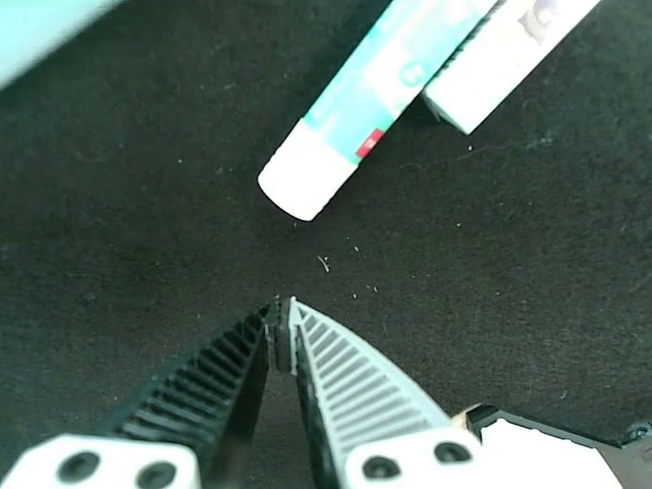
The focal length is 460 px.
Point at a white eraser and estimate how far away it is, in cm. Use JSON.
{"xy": [509, 56], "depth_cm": 12.1}
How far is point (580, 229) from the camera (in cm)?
15.8
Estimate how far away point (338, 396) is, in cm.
9.6
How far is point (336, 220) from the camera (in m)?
0.16
